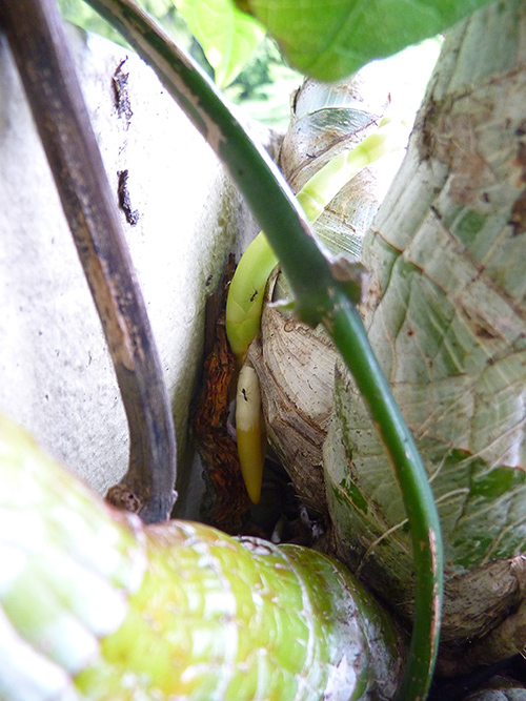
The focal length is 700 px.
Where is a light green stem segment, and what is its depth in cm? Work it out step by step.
Pixel: (314, 207)
Endpoints: (227, 335), (387, 119)
Apparent size = sqrt((387 - 227)^2 + (335 - 119)^2) = 269 px
Real size ≈ 8.3 cm
Distance = focal length * real size / apparent size = 700 * 8.3 / 269 = 21.6 cm
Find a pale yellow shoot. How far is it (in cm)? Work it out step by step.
Pixel: (249, 431)
Endpoints: (246, 365), (254, 502)
Apparent size = sqrt((254 - 246)^2 + (502 - 365)^2) = 137 px
Real size ≈ 4.5 cm
Distance = focal length * real size / apparent size = 700 * 4.5 / 137 = 23.0 cm
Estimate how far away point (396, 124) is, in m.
0.21
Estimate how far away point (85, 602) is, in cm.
11.8
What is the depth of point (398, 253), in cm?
15.9
